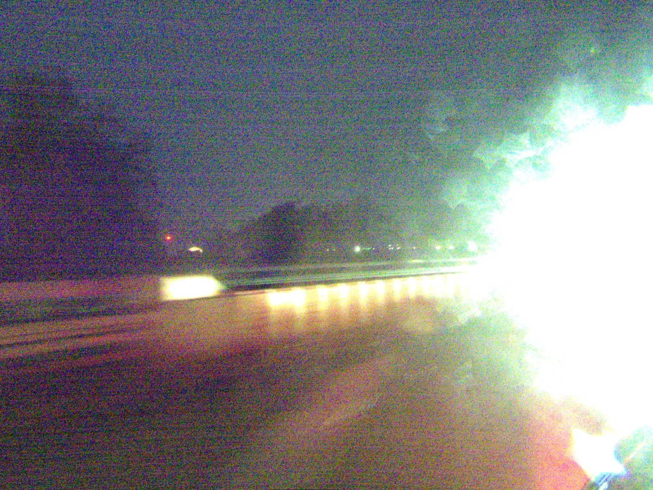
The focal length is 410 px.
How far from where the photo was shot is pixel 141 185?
159ft

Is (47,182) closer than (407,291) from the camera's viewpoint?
No

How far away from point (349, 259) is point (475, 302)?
10576 millimetres

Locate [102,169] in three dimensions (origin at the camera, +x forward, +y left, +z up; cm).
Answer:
(3667, 2081, 673)

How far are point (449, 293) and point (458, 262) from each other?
14.5m

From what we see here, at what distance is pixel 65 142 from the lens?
33.0 m

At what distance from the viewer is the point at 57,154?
2825cm

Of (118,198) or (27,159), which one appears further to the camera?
(118,198)

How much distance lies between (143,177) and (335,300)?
5350cm

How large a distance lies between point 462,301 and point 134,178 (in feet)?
137

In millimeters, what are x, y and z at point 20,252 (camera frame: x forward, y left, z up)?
(23603, 18461, -424)

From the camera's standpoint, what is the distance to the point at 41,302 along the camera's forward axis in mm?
4179

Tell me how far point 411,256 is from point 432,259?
2.24 metres

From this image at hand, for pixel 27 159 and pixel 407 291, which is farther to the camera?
pixel 27 159

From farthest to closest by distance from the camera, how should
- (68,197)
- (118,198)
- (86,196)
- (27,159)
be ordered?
(118,198), (86,196), (68,197), (27,159)

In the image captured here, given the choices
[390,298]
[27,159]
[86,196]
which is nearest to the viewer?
[390,298]

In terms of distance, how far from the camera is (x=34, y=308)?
4.13m

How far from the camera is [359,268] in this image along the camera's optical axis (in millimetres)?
19645

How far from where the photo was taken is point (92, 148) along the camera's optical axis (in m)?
38.2

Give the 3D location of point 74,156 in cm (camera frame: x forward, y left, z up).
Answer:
(2858, 1833, 621)

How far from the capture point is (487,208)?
12930 millimetres

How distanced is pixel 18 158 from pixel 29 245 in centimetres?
1497

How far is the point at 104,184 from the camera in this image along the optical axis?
3979cm
